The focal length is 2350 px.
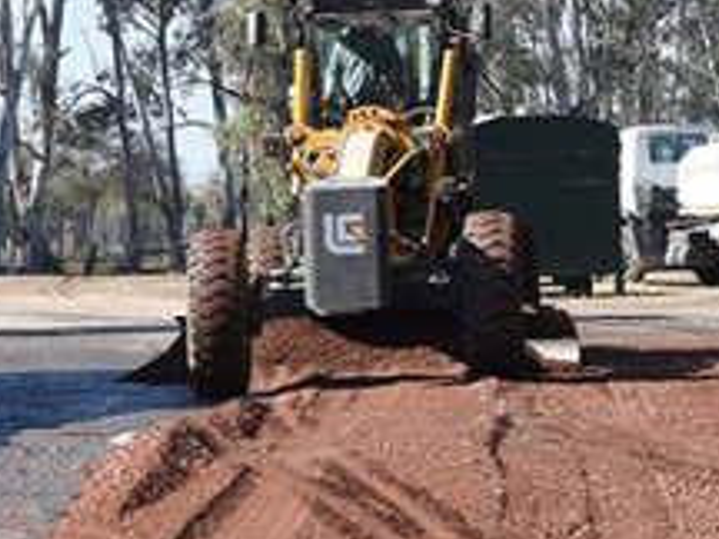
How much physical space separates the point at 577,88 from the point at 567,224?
74.1 feet

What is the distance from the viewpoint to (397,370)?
63.4 ft

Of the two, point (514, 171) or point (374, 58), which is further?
point (514, 171)

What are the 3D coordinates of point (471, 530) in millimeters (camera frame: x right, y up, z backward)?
(519, -1212, -10967)

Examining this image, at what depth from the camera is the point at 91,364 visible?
24.0 meters

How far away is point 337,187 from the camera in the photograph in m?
17.7

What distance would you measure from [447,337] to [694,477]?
7.23 m

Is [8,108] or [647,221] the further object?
[8,108]

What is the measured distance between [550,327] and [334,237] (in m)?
4.38

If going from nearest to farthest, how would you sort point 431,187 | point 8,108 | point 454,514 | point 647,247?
point 454,514 → point 431,187 → point 647,247 → point 8,108

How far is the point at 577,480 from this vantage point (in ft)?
41.3

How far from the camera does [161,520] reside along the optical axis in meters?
11.6

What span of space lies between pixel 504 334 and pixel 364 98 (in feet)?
8.64

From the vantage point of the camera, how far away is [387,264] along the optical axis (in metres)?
18.0

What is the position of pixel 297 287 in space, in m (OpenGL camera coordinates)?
(-0.51, -0.15, -19.52)

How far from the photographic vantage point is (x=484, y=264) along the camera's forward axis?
18.1 m

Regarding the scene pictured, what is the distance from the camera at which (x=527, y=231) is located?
19.0 m

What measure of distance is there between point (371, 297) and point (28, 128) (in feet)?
195

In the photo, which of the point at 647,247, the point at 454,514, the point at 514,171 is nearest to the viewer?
the point at 454,514

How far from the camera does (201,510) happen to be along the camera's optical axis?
38.9 feet

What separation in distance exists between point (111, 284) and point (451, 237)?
29.0m

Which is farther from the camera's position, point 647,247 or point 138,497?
point 647,247

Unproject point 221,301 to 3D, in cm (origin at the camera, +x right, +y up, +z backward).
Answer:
(-105, -24, -1790)
